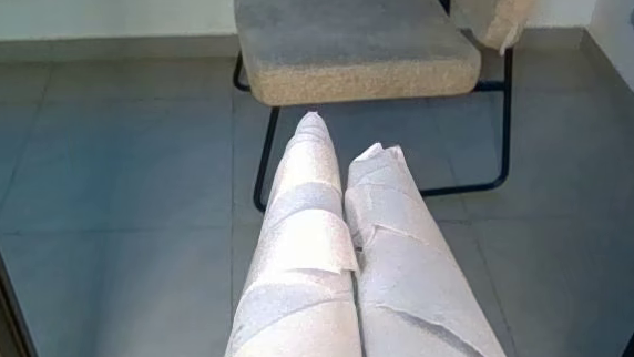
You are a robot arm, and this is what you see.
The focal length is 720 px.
Give me the range from the camera to point [196, 352]. In m, please. 1.39 metres.
Give me the range from the camera to point [211, 195]. In m, please. 1.73 metres.
Give me the range from the camera to point [28, 276]. In m, please. 1.52 metres.
